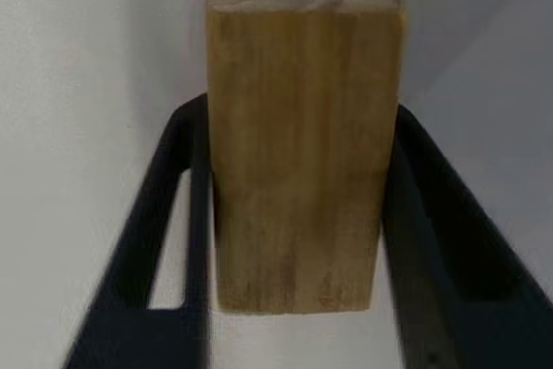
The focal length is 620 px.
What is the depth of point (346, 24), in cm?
8.4
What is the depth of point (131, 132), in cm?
13.4
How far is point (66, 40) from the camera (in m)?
0.124
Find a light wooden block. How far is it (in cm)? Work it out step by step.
Location: (304, 135)
Endpoints: (209, 135), (393, 135)
Apparent size = 393 - 209 = 184 px
Actual size ≈ 2.8 cm
Distance from the camera = focal length · actual size / apparent size = 620 · 2.8 / 184 = 9.4 cm
